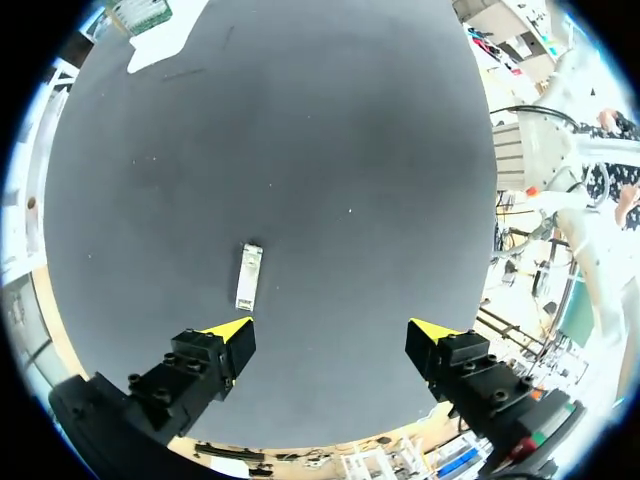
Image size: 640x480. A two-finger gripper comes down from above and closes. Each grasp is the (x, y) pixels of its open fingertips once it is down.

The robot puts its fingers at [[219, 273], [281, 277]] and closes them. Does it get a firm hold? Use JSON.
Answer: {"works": true}

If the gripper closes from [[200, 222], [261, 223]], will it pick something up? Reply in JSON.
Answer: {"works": false, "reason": "misses"}

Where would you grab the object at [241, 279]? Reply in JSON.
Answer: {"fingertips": [[227, 269], [273, 277]]}

